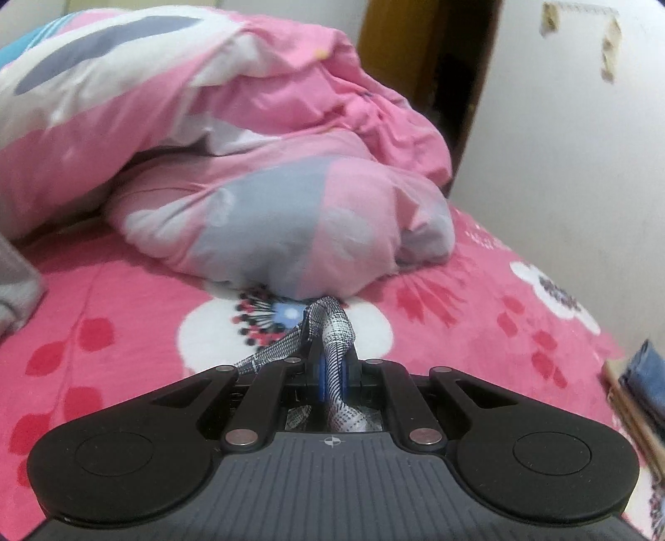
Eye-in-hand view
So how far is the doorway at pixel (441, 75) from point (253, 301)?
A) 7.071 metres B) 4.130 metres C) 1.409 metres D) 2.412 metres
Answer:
D)
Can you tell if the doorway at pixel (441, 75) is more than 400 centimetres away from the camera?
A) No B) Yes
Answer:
A)
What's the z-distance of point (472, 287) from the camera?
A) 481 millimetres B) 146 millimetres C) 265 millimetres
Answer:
A)
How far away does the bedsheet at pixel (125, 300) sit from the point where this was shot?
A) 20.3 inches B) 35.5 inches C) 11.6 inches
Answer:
C)
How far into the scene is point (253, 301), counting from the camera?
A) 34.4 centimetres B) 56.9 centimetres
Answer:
A)
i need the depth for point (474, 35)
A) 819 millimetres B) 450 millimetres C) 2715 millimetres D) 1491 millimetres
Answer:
D)
